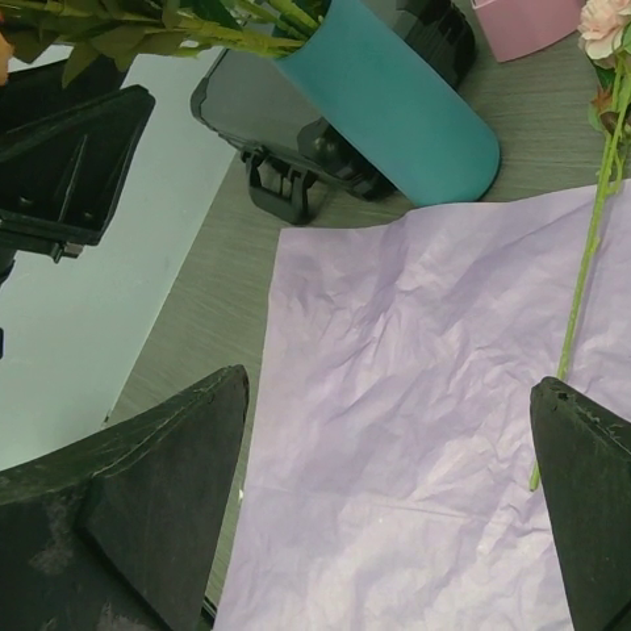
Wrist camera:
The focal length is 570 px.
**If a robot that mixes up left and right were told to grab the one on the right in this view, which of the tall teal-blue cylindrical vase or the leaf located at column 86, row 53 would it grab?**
the leaf

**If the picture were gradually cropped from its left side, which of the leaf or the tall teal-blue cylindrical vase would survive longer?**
the tall teal-blue cylindrical vase

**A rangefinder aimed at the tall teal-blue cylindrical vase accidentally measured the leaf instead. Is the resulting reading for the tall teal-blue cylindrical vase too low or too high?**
too low

